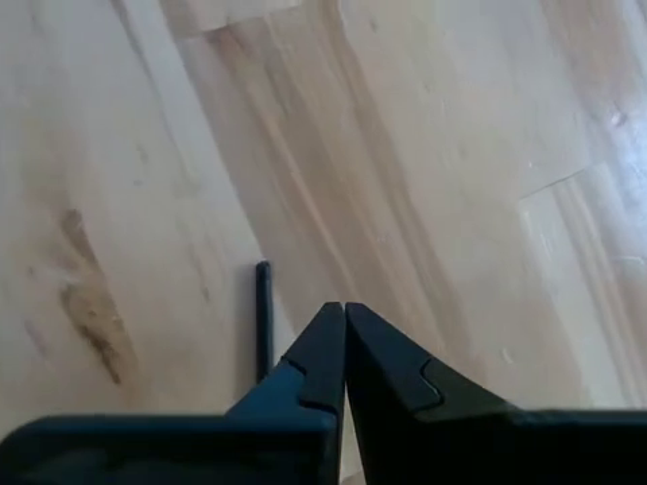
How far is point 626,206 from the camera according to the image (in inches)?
6.70

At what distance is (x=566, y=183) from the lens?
16.4 centimetres

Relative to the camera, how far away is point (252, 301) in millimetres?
132

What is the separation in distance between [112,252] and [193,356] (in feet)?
0.124

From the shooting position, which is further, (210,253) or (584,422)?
(210,253)

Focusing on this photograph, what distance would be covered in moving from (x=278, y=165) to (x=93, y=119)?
55mm

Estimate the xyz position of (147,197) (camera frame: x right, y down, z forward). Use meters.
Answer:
(-0.052, -0.013, 0.126)

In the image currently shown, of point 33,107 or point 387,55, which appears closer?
point 33,107

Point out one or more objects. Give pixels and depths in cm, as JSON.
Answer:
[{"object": "brush", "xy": [263, 319], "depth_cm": 13.0}]

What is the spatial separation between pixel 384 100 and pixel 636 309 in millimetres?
123

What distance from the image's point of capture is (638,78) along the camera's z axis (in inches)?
6.96

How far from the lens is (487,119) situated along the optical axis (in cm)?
15.8

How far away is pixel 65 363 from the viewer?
0.117 metres

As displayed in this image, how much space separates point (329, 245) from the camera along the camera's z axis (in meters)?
0.139

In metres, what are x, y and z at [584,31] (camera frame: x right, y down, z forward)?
(0.101, -0.082, 0.172)

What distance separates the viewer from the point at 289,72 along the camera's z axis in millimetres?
140

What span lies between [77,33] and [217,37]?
0.133 feet
